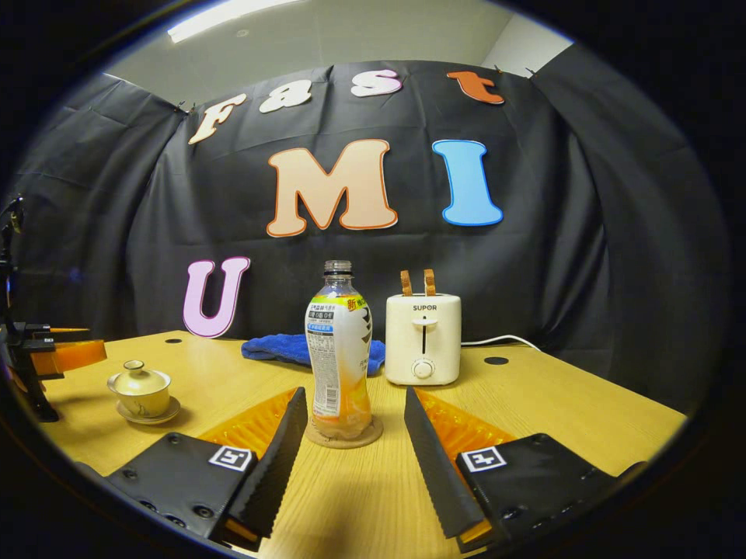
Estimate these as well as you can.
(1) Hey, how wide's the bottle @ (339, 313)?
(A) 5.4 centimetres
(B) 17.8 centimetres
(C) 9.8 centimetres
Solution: (A)
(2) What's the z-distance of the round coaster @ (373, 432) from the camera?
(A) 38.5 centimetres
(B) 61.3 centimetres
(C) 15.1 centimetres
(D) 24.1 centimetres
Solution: (D)
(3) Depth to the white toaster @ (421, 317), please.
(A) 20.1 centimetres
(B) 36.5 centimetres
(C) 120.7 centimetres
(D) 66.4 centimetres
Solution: (B)
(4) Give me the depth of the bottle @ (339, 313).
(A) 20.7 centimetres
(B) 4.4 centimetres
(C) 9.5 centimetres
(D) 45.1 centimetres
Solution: (A)
